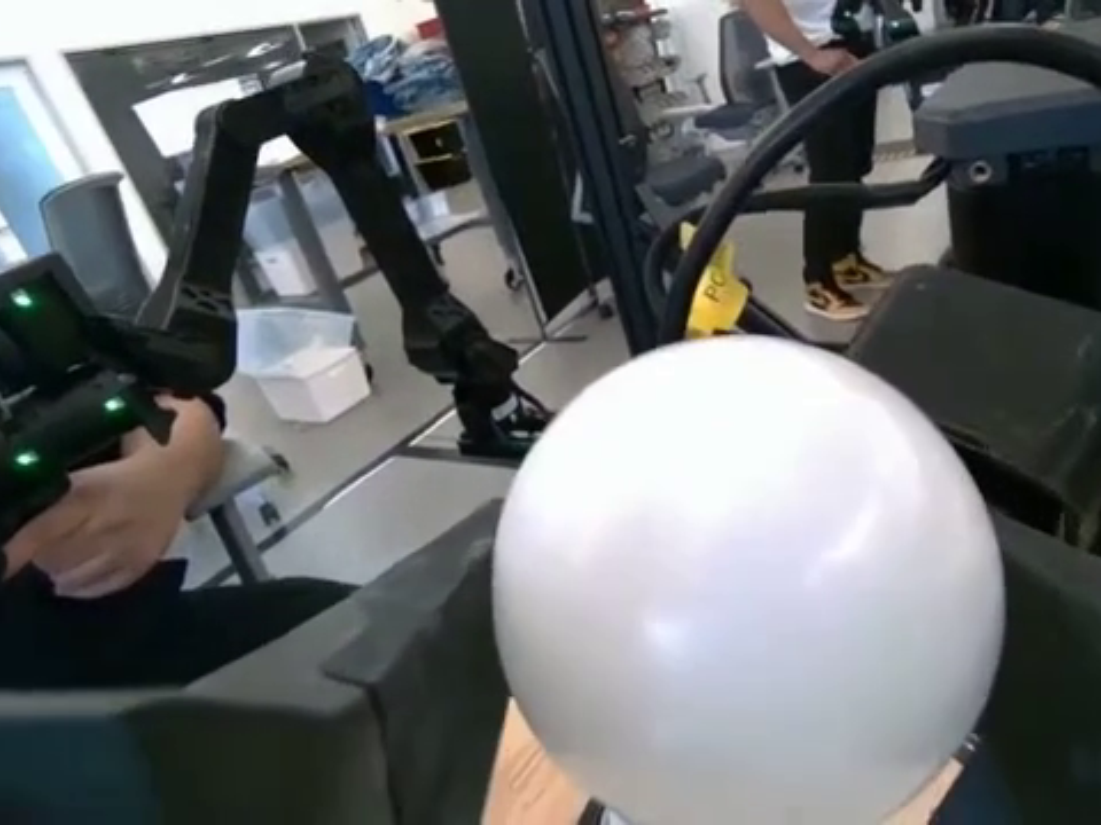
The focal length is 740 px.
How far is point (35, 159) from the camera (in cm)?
384.7
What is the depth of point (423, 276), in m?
0.736
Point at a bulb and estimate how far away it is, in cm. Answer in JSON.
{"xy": [751, 569], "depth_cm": 6.9}
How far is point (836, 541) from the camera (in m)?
0.070
